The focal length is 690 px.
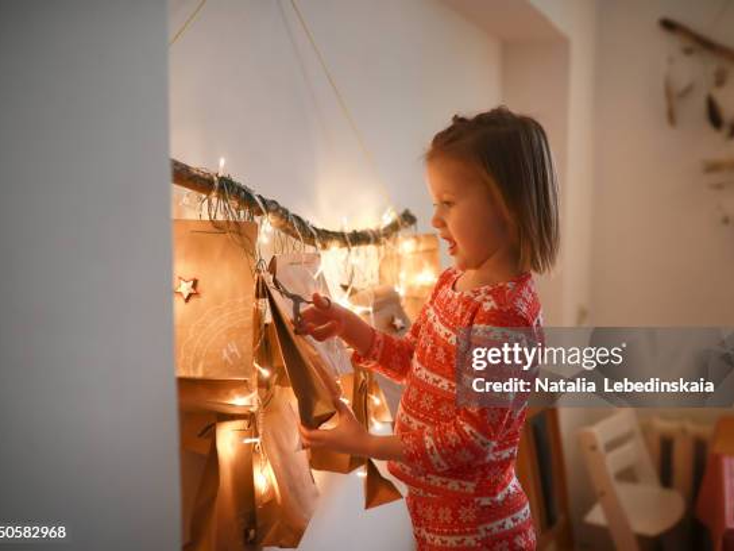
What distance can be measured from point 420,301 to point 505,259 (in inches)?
22.5

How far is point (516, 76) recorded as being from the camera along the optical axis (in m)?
2.45

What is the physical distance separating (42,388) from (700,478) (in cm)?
260

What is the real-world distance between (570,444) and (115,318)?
2.44 meters

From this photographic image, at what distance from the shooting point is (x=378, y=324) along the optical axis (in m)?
1.27

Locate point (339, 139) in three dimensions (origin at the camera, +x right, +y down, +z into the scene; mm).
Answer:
(-55, -271, 1381)

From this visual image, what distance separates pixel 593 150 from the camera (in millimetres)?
2745

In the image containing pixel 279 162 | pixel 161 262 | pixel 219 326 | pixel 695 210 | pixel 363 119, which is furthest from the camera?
pixel 695 210

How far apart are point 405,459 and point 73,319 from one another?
0.47 metres

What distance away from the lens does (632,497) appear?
2.39 metres

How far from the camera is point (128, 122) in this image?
0.61 metres

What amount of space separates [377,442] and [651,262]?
2133mm

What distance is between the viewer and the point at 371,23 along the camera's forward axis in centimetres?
149

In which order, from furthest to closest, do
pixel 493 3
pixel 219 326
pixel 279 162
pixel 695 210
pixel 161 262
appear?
pixel 695 210
pixel 493 3
pixel 279 162
pixel 219 326
pixel 161 262

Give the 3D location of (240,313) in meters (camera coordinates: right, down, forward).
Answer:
(-0.17, 0.05, 0.91)

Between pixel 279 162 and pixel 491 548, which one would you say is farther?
pixel 279 162

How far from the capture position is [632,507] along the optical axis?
2.32 meters

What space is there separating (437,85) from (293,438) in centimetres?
117

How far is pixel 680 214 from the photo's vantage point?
8.62 feet

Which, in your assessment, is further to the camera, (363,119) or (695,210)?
(695,210)

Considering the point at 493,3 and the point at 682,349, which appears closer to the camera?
the point at 493,3

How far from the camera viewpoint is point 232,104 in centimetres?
108

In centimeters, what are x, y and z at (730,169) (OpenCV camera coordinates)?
(135, -39, 253)
